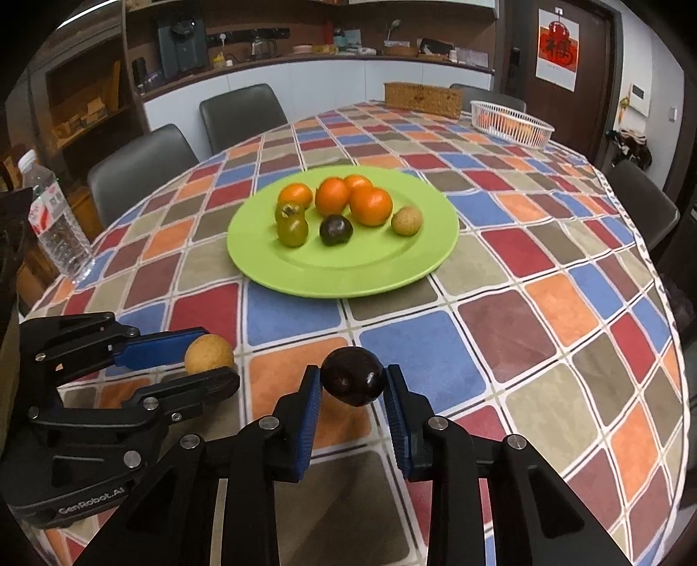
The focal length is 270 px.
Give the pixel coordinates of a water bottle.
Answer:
[57,227]

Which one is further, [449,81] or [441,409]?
[449,81]

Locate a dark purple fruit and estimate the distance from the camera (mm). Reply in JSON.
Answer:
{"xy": [353, 382], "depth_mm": 107}

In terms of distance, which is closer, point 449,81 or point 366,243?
point 366,243

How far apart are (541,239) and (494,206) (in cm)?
7.4

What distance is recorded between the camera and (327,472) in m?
0.12

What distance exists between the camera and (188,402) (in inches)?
3.66

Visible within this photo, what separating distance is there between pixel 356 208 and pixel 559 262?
0.22 meters

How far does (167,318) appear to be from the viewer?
0.19 m

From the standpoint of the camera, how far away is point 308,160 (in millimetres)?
393

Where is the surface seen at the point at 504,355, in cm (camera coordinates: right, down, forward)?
(10.5, 3.8, 16.2)

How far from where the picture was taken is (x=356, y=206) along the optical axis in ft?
0.77

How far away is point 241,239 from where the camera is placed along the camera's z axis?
22.7 cm

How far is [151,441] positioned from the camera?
67 millimetres

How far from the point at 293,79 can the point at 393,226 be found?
1.38 m

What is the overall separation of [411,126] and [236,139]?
71.4cm

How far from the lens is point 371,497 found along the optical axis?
11.2 centimetres

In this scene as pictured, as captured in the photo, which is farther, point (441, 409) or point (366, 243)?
point (366, 243)

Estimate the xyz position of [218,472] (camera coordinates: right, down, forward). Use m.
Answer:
(-0.040, 0.051, 0.061)
